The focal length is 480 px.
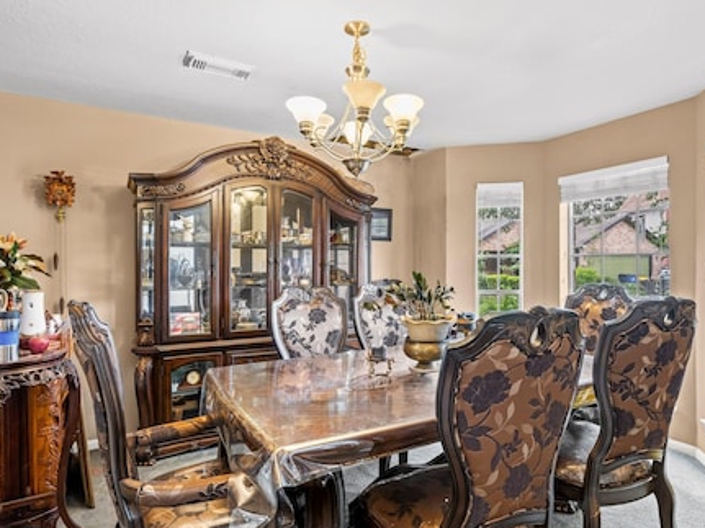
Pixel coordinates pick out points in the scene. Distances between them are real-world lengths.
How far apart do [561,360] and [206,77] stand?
2.55 metres

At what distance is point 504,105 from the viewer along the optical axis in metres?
3.28

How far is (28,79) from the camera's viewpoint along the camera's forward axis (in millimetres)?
3011

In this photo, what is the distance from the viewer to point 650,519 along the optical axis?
2.29m

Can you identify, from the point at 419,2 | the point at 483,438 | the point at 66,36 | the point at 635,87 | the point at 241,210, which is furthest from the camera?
the point at 241,210

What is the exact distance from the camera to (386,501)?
5.37 ft

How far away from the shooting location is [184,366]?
3.35 metres

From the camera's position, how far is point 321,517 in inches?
66.0

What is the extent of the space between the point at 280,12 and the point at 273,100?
116 cm

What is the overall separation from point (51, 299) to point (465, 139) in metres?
3.41

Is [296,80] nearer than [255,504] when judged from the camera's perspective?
No

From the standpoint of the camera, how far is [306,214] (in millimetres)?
3744

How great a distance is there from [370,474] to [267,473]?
171 cm

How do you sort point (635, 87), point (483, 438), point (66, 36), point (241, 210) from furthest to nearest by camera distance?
point (241, 210)
point (635, 87)
point (66, 36)
point (483, 438)

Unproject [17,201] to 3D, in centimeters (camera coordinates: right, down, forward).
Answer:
(-218, -40, 330)

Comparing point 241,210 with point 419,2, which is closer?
point 419,2

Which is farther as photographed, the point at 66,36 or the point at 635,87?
the point at 635,87

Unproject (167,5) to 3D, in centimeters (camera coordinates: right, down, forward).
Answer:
(-78, -110, 212)

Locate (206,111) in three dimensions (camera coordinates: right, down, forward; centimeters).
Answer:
(-104, -110, 356)

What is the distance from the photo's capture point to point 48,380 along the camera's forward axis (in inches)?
87.2

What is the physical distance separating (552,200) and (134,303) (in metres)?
3.47

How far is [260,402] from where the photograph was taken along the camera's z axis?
72.9 inches

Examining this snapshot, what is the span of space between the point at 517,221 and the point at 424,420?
3123mm
